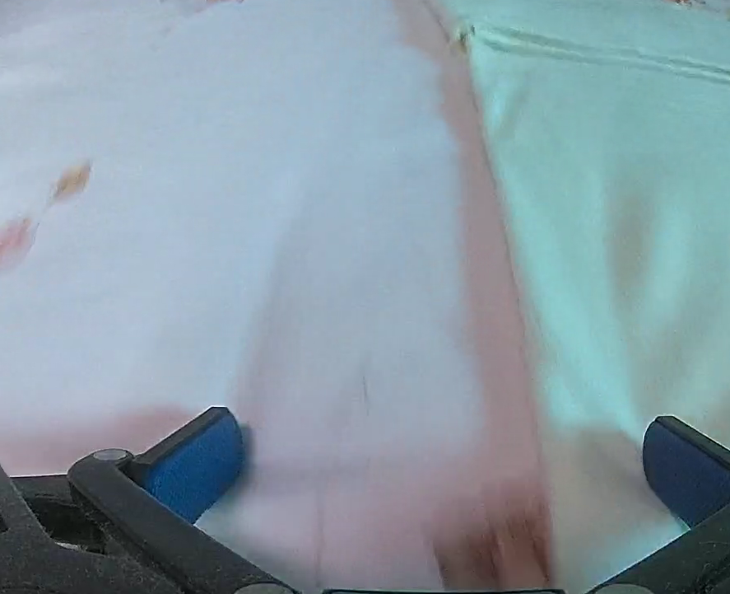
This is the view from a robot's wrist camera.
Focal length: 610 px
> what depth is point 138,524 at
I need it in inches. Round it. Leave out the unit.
3
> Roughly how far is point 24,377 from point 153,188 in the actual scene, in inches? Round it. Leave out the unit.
4
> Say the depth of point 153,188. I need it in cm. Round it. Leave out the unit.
22
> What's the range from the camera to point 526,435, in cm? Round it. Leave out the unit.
15
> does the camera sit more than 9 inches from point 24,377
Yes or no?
No.
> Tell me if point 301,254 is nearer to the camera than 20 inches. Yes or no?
Yes.
